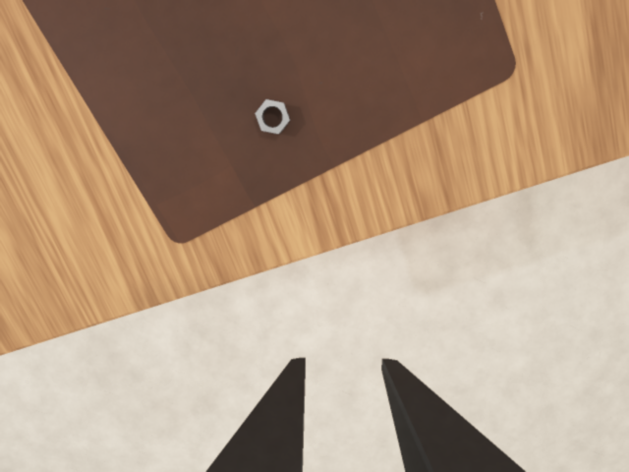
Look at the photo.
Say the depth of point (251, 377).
The depth is 1020 millimeters.
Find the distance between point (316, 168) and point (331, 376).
Around 894 millimeters, point to point.
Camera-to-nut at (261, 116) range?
That's 206 millimeters.
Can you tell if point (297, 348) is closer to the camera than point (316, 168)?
No.
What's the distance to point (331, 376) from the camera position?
It's roughly 1017 millimeters from the lens.
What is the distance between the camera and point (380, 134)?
It's roughly 216 millimeters from the lens.
